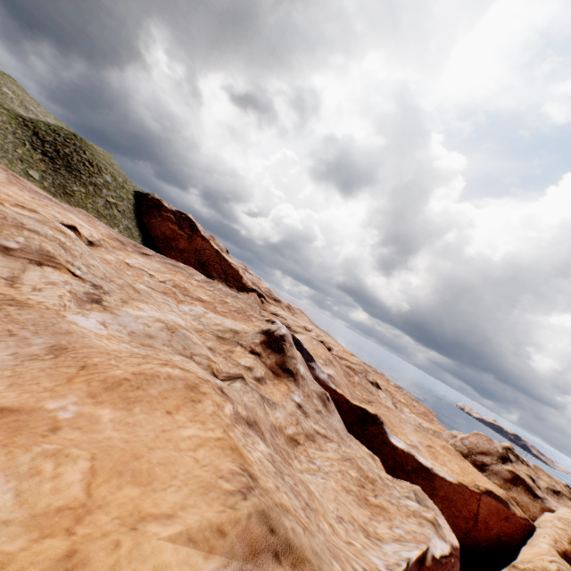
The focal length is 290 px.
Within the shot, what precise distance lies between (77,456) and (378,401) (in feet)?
121

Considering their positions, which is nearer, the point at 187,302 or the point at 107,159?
the point at 187,302

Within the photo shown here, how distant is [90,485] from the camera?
4820 mm

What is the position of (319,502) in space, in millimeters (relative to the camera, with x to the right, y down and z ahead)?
(1041, 6581, 8648)

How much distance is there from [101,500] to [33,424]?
6.96 ft

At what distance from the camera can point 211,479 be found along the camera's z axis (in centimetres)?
570

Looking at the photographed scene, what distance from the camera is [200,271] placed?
46219 mm

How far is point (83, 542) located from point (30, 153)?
45907mm

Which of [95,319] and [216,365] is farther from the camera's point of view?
[216,365]

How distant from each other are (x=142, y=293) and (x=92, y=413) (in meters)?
13.8

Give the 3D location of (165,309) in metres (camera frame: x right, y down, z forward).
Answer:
(-8.16, 1.61, 19.42)

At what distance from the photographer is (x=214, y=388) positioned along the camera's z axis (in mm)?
9648

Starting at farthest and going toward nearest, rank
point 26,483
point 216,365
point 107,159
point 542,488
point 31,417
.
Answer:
point 107,159
point 542,488
point 216,365
point 31,417
point 26,483

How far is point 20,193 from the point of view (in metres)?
23.8

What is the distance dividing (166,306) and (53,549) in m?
17.5

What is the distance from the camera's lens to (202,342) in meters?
17.2

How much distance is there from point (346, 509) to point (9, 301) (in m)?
13.6

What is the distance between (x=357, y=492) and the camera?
1216 cm

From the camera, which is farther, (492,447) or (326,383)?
(492,447)

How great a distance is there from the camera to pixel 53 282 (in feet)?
39.0

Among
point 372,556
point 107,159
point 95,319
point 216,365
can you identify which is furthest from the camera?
point 107,159

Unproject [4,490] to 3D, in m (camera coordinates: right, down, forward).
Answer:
(-4.22, 3.08, 4.30)

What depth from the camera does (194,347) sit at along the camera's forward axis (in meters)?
14.5
